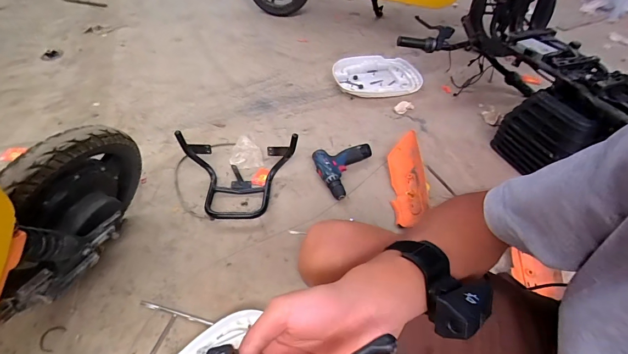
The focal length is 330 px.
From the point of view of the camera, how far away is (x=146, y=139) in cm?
109.5

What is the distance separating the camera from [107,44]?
4.903 ft

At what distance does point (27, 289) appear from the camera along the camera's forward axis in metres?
0.558

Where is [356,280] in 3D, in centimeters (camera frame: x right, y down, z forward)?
(3.7, 9.0, 28.8)

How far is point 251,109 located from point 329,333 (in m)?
1.076

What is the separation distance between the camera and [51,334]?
70.1 cm

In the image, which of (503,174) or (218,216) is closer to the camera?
(218,216)

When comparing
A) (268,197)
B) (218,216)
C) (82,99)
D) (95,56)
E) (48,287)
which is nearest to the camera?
(48,287)

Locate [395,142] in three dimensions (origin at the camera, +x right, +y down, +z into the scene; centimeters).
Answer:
(28.6, -12.2, 115.8)

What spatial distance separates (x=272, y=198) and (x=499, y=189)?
68.1 centimetres

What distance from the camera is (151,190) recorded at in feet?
3.184

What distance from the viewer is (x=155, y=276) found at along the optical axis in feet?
2.597

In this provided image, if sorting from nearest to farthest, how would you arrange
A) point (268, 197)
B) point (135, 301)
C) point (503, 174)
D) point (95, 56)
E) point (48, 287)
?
point (48, 287) → point (135, 301) → point (268, 197) → point (503, 174) → point (95, 56)

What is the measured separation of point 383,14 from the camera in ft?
6.432

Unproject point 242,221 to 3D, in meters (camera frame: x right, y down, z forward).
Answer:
(-0.196, 0.121, 0.904)

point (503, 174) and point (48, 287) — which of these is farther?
point (503, 174)

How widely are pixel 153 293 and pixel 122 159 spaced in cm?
31.4

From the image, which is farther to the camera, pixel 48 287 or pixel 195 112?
pixel 195 112

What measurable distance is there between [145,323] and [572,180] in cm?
79.8

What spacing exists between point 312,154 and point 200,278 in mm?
521

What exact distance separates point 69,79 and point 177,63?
404mm

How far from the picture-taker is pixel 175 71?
1376 mm

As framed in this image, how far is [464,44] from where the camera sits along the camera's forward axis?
1.294 metres
